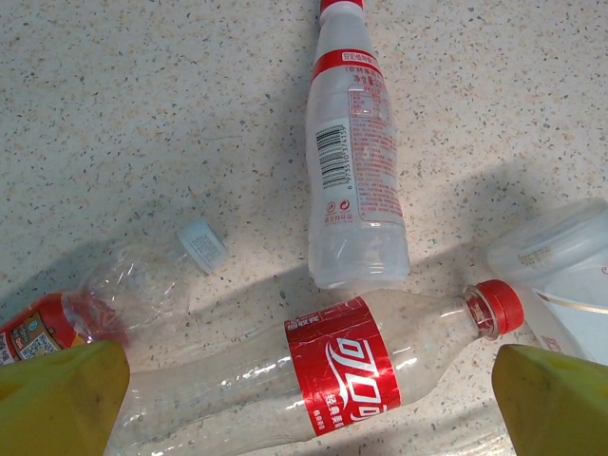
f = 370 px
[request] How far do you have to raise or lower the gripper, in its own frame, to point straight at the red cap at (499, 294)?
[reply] The up/down offset of the red cap at (499, 294) from the tool axis, in the gripper frame, is 51mm down.
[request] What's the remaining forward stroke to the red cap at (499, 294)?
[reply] Roughly 96mm ahead of the tips.
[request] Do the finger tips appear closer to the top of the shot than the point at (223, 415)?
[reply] Yes.
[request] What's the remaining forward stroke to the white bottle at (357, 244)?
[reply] Roughly 97mm ahead of the tips.
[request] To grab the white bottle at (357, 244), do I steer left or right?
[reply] Right!
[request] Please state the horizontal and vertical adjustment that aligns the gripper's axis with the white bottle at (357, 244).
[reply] Move the gripper 24mm to the right and 21mm down.
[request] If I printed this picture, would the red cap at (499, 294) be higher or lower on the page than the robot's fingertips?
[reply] The red cap at (499, 294) is higher in the picture.
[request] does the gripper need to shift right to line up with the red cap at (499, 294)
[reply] yes
